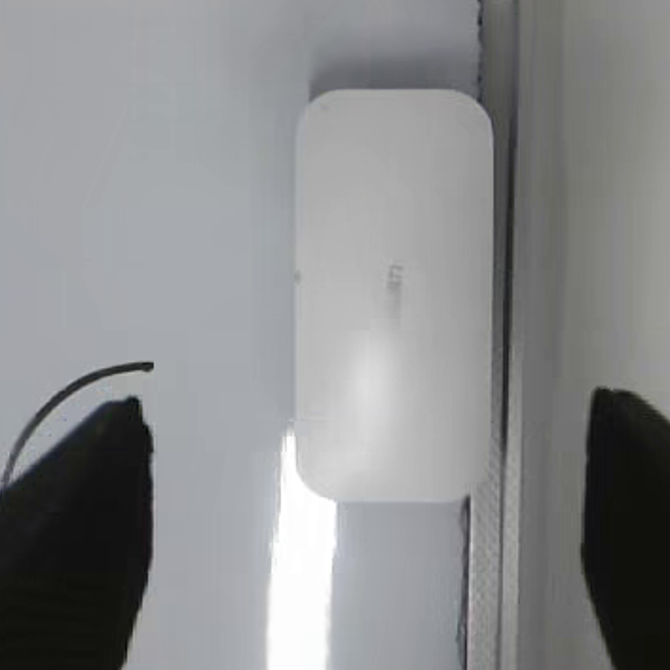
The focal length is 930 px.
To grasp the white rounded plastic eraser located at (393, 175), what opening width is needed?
approx. 6 cm
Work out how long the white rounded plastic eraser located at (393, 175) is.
approx. 13 cm
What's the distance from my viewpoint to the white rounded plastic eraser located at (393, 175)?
approx. 29 cm
